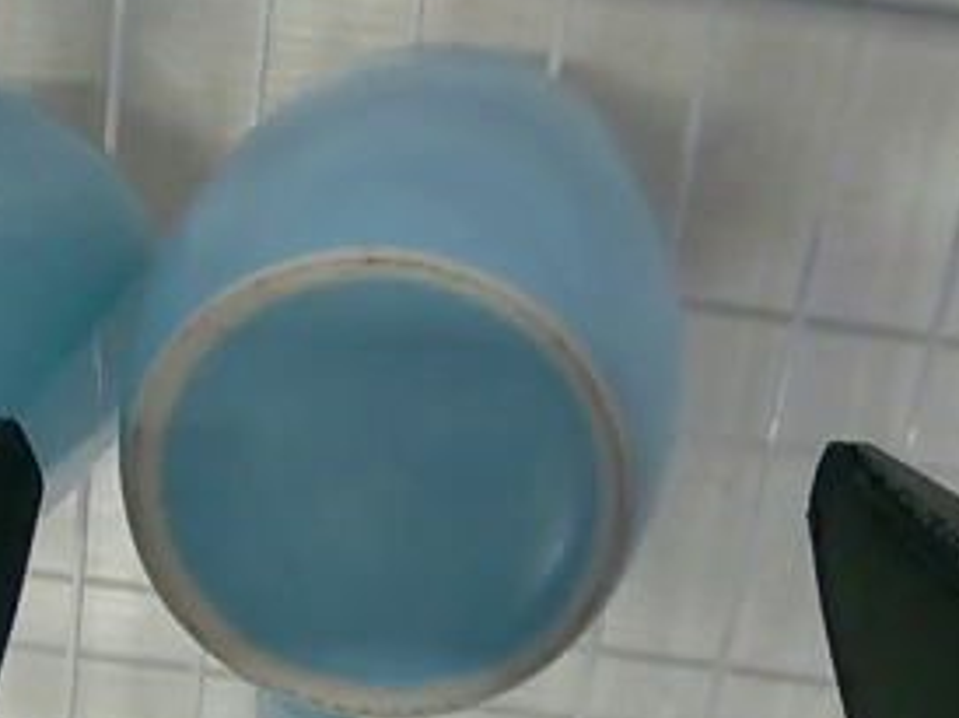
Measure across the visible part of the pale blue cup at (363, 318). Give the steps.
Actual span ≈ 7.8 cm
Edge pixels: (266, 123), (537, 665)
Span in pixels = √((537 − 266)² + (665 − 123)²) = 606 px
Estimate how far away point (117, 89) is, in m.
0.27
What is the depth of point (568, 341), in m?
0.15
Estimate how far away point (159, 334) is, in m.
0.16
